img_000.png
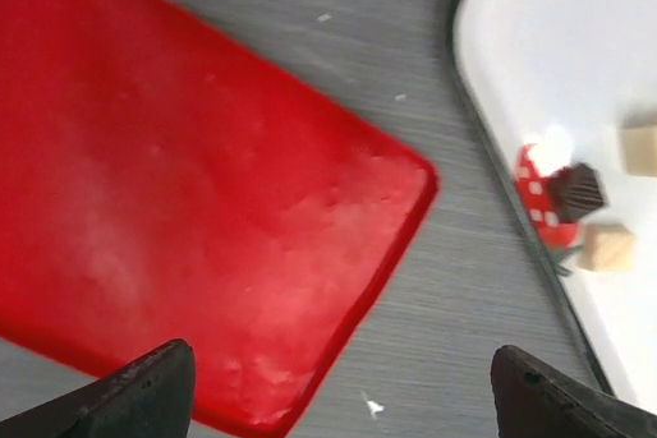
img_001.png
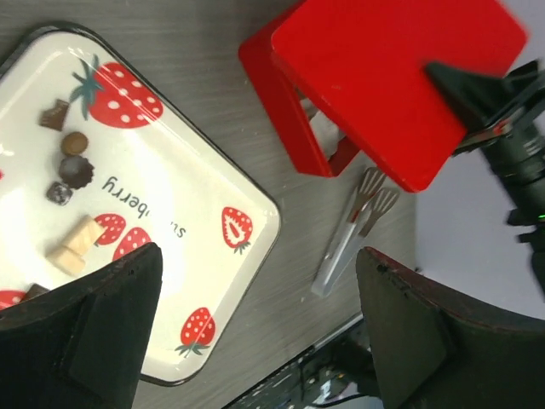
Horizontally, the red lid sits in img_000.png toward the left.
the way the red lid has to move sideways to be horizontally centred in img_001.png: left.
